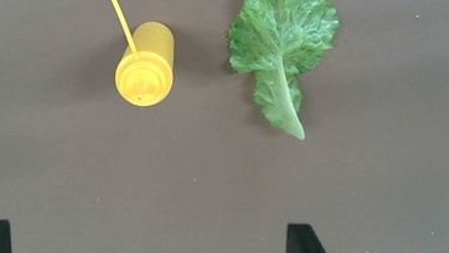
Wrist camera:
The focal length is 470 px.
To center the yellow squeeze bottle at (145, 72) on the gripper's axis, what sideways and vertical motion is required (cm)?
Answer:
1.8 cm left, then 2.8 cm up
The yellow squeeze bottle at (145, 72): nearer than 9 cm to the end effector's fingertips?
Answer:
no
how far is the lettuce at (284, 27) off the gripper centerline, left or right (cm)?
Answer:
12.2 cm right
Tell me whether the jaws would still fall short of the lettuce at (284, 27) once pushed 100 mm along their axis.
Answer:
yes
